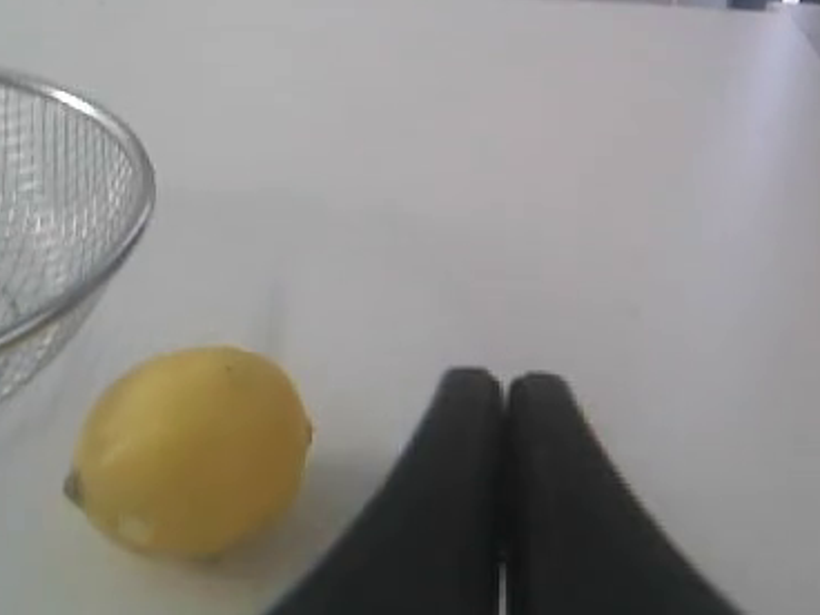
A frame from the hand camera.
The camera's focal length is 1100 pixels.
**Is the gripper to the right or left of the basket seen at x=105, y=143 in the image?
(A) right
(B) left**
(A) right

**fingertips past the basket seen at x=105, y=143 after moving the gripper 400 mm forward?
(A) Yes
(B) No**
(A) Yes

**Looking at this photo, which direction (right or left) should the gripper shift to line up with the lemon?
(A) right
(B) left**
(B) left

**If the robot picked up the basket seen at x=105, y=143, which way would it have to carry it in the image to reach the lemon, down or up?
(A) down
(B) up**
(A) down

